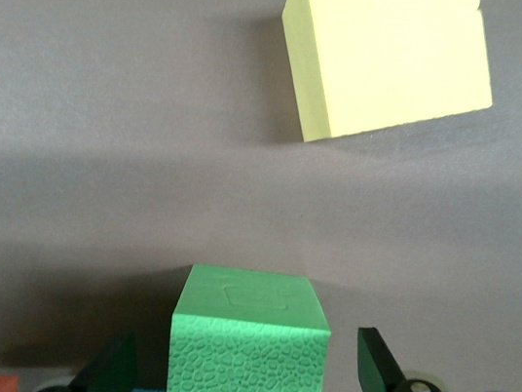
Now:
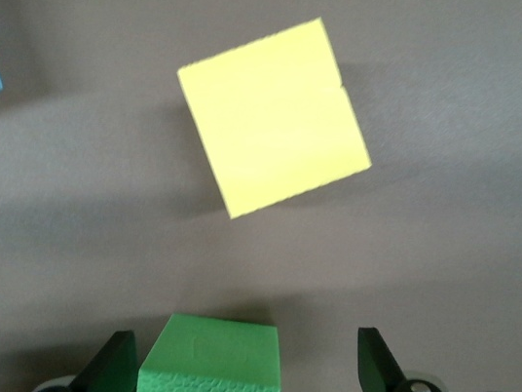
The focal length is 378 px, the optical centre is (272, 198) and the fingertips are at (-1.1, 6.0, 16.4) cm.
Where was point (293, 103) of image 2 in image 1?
[424, 18]
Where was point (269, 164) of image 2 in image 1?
[385, 82]
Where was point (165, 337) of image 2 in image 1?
[193, 283]
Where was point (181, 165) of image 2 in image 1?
[251, 85]
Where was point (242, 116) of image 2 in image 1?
[366, 20]
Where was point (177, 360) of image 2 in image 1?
[212, 305]
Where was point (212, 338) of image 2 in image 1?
[244, 287]
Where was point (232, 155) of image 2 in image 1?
[347, 63]
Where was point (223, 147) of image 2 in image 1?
[339, 52]
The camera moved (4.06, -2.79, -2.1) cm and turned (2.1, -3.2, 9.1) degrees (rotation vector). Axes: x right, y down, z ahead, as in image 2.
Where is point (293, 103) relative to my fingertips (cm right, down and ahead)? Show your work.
In image 1: (424, 18)
Lens distortion: small
Corrected for the turn = (424, 18) rotated by (-2.1, 3.2, -9.1) degrees = (416, 8)
Parallax in x = 416 − 293 = 123 px
Pixels from centre = 416 − 272 = 144 px
Depth = (focal length × move right − pixels from centre × move ahead) ÷ parallax = (378 × 4.06 − 144 × (-2.1)) ÷ 123 = (1534.68 − (-302.4)) ÷ 123 = 1837.08 ÷ 123 = 14.9 cm
Right of the camera = (x − centre x) × depth ÷ focal length = (293 − 272) × 14.9 ÷ 378 = 0.8 cm
Down from the camera = (y − centre y) × depth ÷ focal length = (103 − 198) × 14.9 ÷ 378 = -3.7 cm
From the fingertips = (right, down, depth) − fingertips = (0.8, -3.7, 14.9) − (-1.1, 6.0, 16.4) = (1.9, -9.7, -1.5) cm
Between the fingers? no
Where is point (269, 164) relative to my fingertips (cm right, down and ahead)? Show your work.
In image 1: (385, 82)
Lens distortion: small
Corrected for the turn = (385, 82) rotated by (-2.1, 3.2, -9.1) degrees = (388, 77)
Parallax in x = 388 − 269 = 119 px
Pixels from centre = 388 − 272 = 116 px
Depth = (focal length × move right − pixels from centre × move ahead) ÷ parallax = (378 × 4.06 − 116 × (-2.1)) ÷ 119 = (1534.68 − (-243.6)) ÷ 119 = 1778.28 ÷ 119 = 14.9 cm
Right of the camera = (x − centre x) × depth ÷ focal length = (269 − 272) × 14.9 ÷ 378 = -0.1 cm
Down from the camera = (y − centre y) × depth ÷ focal length = (164 − 198) × 14.9 ÷ 378 = -1.3 cm
From the fingertips = (right, down, depth) − fingertips = (-0.1, -1.3, 14.9) − (-1.1, 6.0, 16.4) = (1.0, -7.3, -1.5) cm
Between the fingers? no
